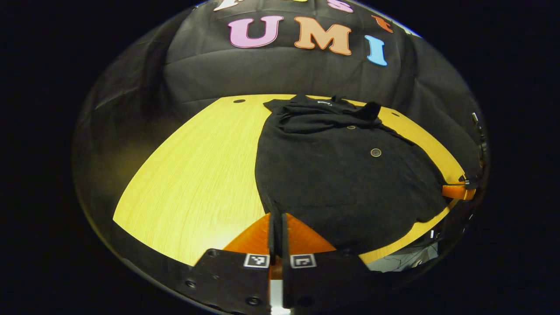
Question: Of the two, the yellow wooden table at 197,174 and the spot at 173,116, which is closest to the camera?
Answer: yellow wooden table at 197,174

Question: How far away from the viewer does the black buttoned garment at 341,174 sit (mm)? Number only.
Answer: 182

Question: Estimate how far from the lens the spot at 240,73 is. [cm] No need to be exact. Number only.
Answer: 58

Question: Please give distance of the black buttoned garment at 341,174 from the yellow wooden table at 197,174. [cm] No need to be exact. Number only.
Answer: 21

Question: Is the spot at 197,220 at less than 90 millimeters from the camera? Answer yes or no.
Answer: no

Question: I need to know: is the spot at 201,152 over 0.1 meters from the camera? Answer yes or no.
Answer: yes

